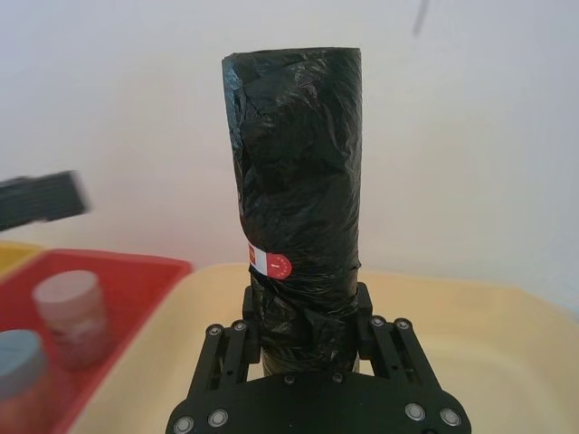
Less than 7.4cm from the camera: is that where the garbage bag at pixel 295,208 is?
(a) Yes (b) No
b

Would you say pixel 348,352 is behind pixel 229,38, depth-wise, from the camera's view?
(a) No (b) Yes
a

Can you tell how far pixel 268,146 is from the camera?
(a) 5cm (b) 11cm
b

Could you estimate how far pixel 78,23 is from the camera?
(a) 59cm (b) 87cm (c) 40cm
c

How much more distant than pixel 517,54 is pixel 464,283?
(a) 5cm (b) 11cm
a

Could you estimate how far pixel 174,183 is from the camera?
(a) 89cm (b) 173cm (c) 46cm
c

